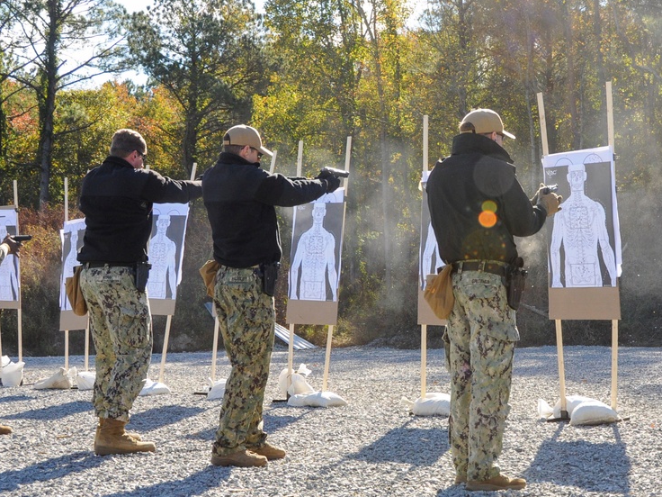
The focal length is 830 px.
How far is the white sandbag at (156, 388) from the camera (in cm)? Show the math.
Edges: (138, 393), (170, 391)
Actual size ≈ 35.6 cm
Size in pixels = √((170 - 138)² + (393 - 391)²) = 32 px
Depth = focal length × actual size / size in pixels = 830 × 35.6 / 32 = 923.4 cm
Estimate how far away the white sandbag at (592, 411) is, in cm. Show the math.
Edges: (569, 420), (620, 417)
Actual size ≈ 39.9 cm
Size in pixels = √((620 - 569)² + (420 - 417)²) = 51 px
Depth = focal length × actual size / size in pixels = 830 × 39.9 / 51 = 649.4 cm
